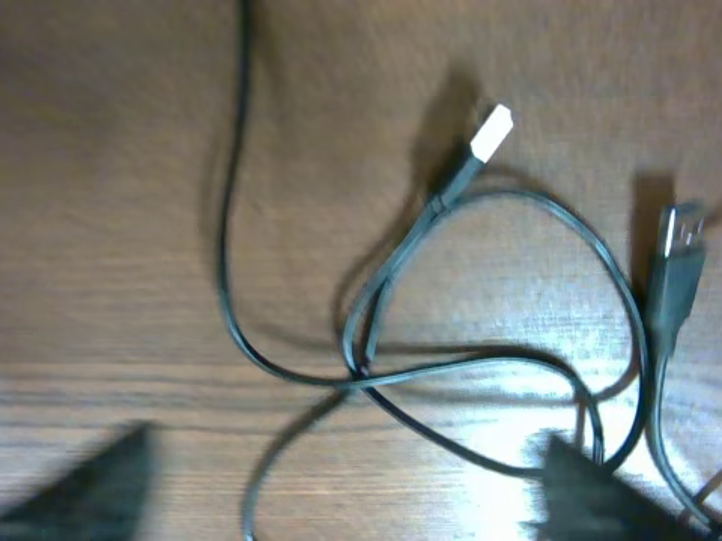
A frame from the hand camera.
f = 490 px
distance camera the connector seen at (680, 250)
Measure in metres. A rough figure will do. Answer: ~0.14 metres
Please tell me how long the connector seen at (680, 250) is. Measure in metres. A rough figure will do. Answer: ~0.04 metres
